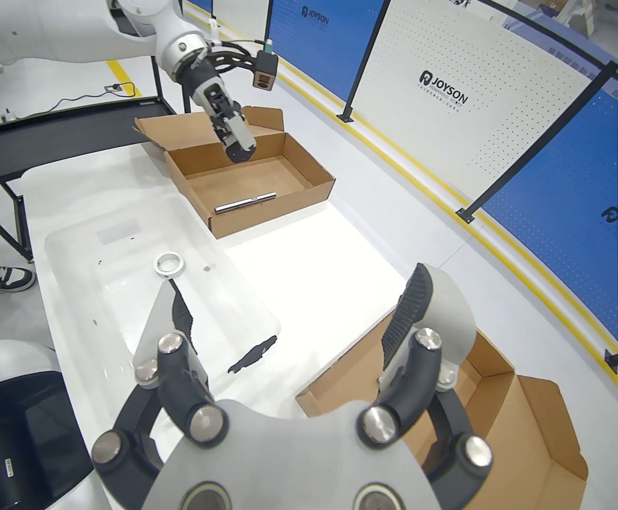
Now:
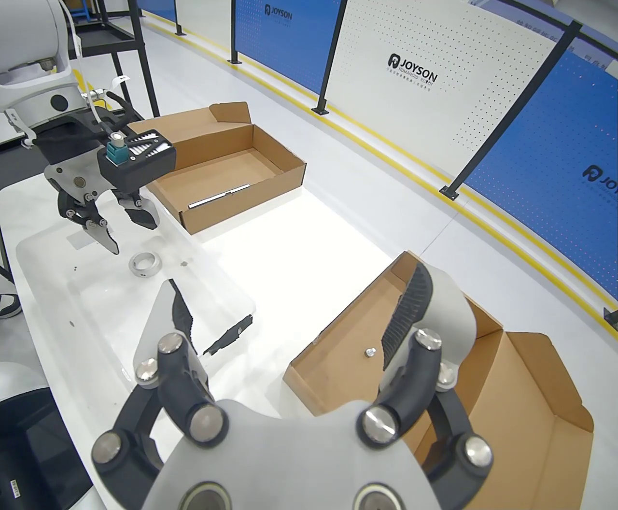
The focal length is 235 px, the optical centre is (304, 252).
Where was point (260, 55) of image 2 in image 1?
[292, 56]
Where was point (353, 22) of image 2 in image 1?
[389, 35]
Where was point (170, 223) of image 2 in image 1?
[197, 225]
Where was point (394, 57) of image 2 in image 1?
[426, 74]
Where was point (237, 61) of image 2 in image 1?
hidden
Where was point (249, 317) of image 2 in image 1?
[274, 337]
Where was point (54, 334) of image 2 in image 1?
[75, 328]
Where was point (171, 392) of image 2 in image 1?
on the gripper
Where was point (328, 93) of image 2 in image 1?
[355, 102]
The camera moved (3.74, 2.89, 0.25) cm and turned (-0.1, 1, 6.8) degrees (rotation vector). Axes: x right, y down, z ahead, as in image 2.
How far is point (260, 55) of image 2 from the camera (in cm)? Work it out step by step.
Match in image 1: (292, 56)
Lens distortion: too large to triangulate
Estimated depth ≈ 201.4 cm
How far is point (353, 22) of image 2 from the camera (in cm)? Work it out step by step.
Match in image 1: (389, 35)
Lens distortion: too large to triangulate
Estimated depth ≈ 144.3 cm
